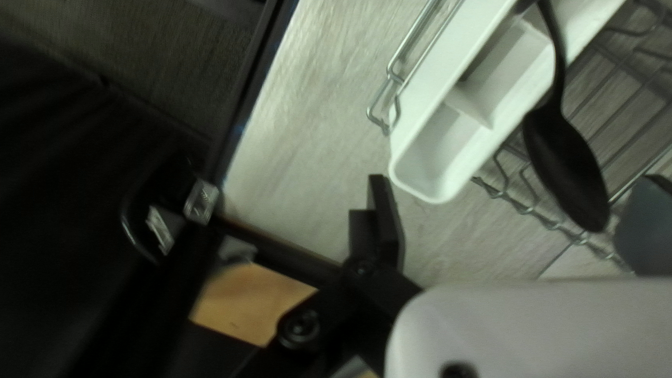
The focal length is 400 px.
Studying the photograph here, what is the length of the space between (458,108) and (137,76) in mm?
1257

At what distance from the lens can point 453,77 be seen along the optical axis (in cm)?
20.3

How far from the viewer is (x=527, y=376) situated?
2.60 inches

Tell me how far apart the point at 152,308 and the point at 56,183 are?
0.746m

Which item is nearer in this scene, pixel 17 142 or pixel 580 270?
pixel 580 270

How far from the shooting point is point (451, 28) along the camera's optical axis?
25.7cm

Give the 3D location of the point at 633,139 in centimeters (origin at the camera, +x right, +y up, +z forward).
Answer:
(23.1, 3.9, 31.5)

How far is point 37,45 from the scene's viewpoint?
121.5 cm

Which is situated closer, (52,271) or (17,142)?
(52,271)

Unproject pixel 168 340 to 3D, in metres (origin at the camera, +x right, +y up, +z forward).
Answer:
(-0.111, -0.101, 0.271)

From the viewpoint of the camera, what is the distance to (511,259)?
0.384 meters

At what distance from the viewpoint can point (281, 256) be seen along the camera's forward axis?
0.384 meters

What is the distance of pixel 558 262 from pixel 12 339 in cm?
74.5

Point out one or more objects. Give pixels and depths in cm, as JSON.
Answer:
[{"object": "white cutlery holder", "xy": [434, 167], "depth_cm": 25.5}, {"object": "black corner clamp", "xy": [159, 216], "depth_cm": 35.3}]

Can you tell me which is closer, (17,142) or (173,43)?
(17,142)

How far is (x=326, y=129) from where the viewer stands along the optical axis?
332 mm

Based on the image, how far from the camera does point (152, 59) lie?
1214mm

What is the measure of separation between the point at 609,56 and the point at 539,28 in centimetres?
12.3
